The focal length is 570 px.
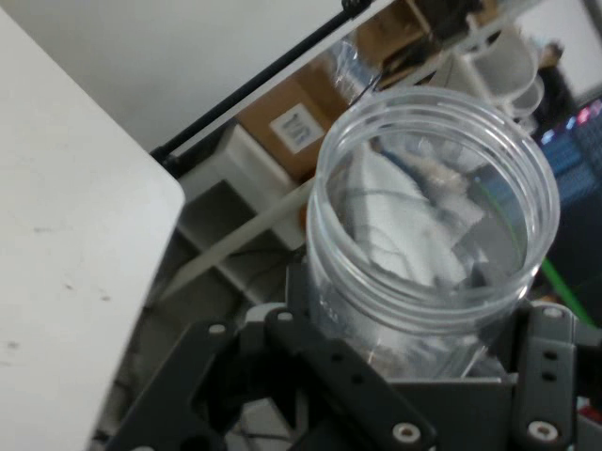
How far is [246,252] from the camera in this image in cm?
152.3

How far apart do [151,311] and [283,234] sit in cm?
41.5

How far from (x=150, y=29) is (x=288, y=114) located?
1.309 ft

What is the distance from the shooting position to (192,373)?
0.12 m

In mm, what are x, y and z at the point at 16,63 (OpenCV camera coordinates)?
(-360, -205, 725)

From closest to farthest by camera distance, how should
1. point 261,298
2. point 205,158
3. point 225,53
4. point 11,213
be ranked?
1. point 11,213
2. point 225,53
3. point 205,158
4. point 261,298

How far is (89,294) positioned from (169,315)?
931 mm

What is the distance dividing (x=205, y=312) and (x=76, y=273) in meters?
1.06

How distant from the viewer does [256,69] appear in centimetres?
117.7

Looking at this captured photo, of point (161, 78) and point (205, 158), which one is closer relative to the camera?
point (161, 78)

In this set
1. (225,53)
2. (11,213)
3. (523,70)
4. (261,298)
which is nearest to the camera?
(11,213)

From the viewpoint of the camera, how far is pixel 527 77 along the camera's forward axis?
2.25m

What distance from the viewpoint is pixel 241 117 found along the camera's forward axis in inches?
55.51

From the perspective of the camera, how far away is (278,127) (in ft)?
4.69

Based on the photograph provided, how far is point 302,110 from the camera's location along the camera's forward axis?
139.7cm

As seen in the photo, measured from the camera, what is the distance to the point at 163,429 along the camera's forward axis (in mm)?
102

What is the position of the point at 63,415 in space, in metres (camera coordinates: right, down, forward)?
(-0.225, 0.181, 0.541)

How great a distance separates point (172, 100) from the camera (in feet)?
4.02

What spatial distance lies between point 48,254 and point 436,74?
2.38 meters

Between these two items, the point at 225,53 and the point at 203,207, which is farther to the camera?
the point at 203,207

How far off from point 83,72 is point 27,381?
0.83 m

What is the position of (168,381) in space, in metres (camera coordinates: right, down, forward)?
(-0.027, 0.032, 0.118)

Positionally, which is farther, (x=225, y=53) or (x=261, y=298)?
(x=261, y=298)
